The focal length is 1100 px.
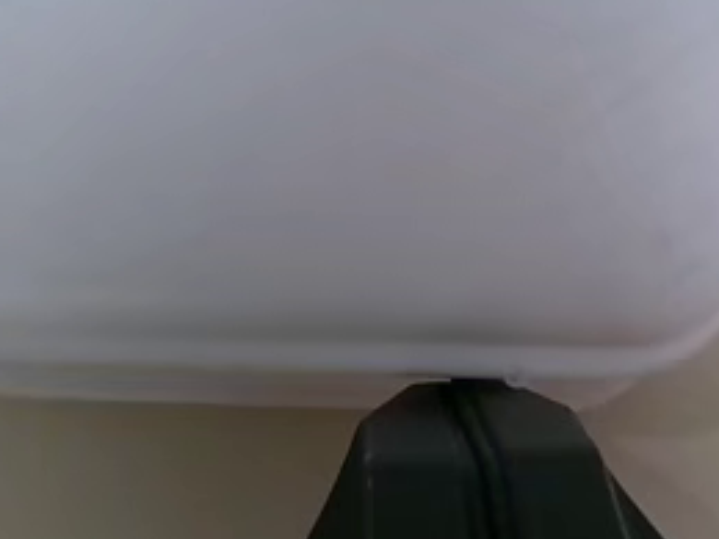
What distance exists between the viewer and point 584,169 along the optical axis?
87 millimetres

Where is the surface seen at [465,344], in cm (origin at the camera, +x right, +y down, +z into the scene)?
(0.8, 0.6, 8.4)

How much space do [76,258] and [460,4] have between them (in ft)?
0.123

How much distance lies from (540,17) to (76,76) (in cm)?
3.9

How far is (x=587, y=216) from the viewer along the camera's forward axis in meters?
0.086

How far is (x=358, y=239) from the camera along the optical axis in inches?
3.40

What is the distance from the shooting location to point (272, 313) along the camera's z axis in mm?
86

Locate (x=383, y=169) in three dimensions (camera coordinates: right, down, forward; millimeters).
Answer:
(2, -8, 87)

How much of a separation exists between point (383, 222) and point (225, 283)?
0.013 metres

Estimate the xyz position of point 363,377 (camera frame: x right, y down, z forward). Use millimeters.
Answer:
(0, 9, 88)

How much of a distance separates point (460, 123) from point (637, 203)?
0.016m

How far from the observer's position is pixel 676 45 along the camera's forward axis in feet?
0.295

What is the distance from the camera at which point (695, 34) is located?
0.091m

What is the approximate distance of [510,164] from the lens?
87 mm

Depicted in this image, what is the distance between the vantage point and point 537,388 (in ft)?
0.287

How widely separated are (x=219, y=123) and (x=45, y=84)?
15 millimetres

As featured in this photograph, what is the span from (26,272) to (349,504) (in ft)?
0.114

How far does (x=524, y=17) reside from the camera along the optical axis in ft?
0.293
